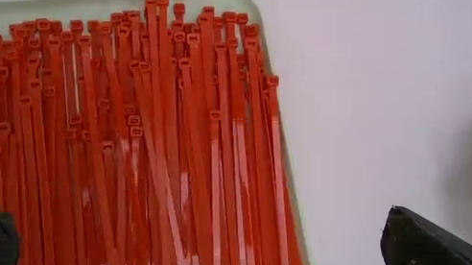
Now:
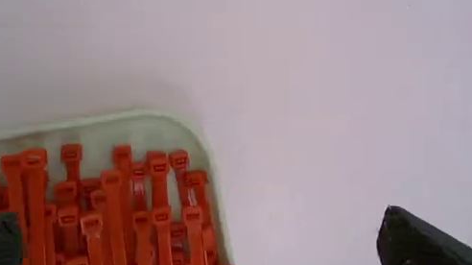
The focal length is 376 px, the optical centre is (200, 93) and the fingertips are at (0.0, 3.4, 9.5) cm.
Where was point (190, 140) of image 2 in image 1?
[249, 9]
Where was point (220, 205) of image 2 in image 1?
[267, 44]
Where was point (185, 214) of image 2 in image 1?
[246, 42]
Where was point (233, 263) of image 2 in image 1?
[275, 74]
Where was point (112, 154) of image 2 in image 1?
[203, 10]
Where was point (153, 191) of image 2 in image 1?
[226, 32]
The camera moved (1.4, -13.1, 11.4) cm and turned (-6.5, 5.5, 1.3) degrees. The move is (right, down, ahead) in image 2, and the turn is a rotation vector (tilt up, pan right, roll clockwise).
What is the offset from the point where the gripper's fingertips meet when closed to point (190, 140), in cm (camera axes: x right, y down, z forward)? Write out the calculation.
Same point in image 1: (249, 9)
Lens distortion: small
With the camera's turn undone = (249, 9) rotated by (6.5, -5.5, -1.3) degrees = (211, -37)
Parallax in y = -37 − 140 = -177 px
Pixels from centre = -37 − 93 = -130 px
Depth = (focal length × move down − pixels from centre × move ahead) / parallax = (376 × (-13.1) − (-130) × 11.4) / (-177) = (-4925.6 − (-1482)) / (-177) = -3443.6 / (-177) = 19.5 cm
Right of the camera = (x − centre x) × depth / focal length = (190 − 200) × 19.5 / 376 = -0.5 cm
Down from the camera = (y − centre y) × depth / focal length = (140 − 93) × 19.5 / 376 = 2.4 cm
From the fingertips = (right, down, depth) − fingertips = (-0.5, 2.4, 19.5) − (0.0, 3.4, 9.5) = (-0.5, -1.0, 10.0) cm
Between the fingers? no
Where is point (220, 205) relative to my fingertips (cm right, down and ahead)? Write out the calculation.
Same point in image 1: (267, 44)
Lens distortion: small
With the camera's turn undone = (267, 44) rotated by (6.5, -5.5, -1.3) degrees = (230, 0)
Parallax in y = 0 − 205 = -205 px
Pixels from centre = 0 − 93 = -93 px
Depth = (focal length × move down − pixels from centre × move ahead) / parallax = (376 × (-13.1) − (-93) × 11.4) / (-205) = (-4925.6 − (-1060.2)) / (-205) = -3865.4 / (-205) = 18.9 cm
Right of the camera = (x − centre x) × depth / focal length = (220 − 200) × 18.9 / 376 = 1.0 cm
Down from the camera = (y − centre y) × depth / focal length = (205 − 93) × 18.9 / 376 = 5.6 cm
From the fingertips = (right, down, depth) − fingertips = (1.0, 5.6, 18.9) − (0.0, 3.4, 9.5) = (1.0, 2.2, 9.4) cm
Between the fingers? no
